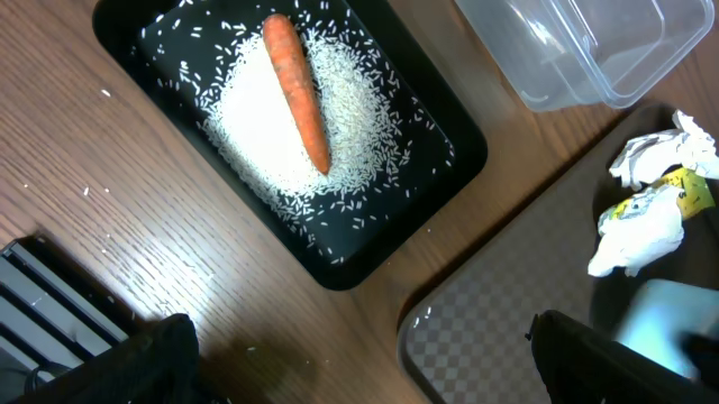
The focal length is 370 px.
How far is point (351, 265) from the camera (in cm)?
32.6
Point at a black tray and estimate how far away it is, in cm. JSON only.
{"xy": [451, 144], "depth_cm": 34.4}
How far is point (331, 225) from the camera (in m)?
0.323
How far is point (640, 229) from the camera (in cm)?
35.9
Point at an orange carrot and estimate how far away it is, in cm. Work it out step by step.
Location: (283, 45)
Endpoints: (287, 99), (313, 89)
Apparent size = sqrt((313 - 287)^2 + (99 - 89)^2) = 28 px
True size ≈ 2.2 cm
Depth = focal length * true size / apparent size = 370 * 2.2 / 28 = 29.1 cm
